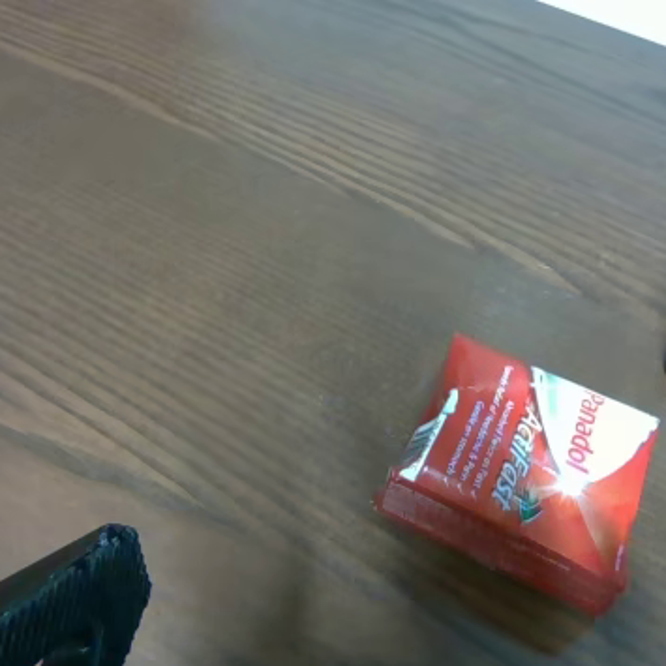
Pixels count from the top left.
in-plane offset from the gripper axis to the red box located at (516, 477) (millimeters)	right 33, then down 59
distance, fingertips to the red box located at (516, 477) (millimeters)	114
